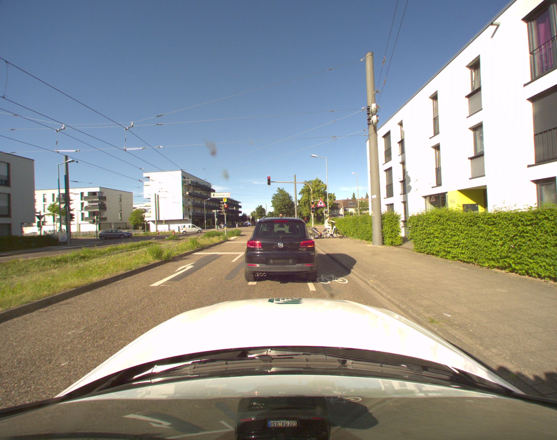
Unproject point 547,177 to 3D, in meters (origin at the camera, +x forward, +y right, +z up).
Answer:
(6.95, 8.84, 1.36)

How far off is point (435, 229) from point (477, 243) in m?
1.48

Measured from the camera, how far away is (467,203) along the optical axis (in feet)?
33.9

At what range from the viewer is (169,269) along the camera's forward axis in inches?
271

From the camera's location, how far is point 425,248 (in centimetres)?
779

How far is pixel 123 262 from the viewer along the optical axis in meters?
7.03

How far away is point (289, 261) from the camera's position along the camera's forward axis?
4.77 metres

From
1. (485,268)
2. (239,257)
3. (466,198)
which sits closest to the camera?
(485,268)

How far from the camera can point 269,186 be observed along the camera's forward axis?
1981 cm

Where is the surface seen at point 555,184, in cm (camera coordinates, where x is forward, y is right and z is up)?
(664, 871, 110)

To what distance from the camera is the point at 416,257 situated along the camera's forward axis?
23.2 feet

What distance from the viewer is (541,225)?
13.9 feet

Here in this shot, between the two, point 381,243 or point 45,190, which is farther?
point 45,190

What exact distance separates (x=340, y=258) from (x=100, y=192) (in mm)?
76574

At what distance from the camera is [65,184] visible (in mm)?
23951

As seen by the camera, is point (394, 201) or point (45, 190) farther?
point (45, 190)

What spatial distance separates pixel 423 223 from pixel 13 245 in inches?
1140

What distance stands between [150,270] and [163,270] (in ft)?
1.52

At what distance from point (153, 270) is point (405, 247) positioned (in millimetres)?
9979

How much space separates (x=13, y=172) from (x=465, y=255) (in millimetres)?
35236

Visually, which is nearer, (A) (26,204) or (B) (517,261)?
(B) (517,261)

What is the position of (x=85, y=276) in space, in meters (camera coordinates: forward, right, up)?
(5.75, -5.42, -1.56)

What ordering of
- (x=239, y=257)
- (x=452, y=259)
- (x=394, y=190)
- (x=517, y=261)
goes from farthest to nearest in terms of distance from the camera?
(x=394, y=190), (x=239, y=257), (x=452, y=259), (x=517, y=261)
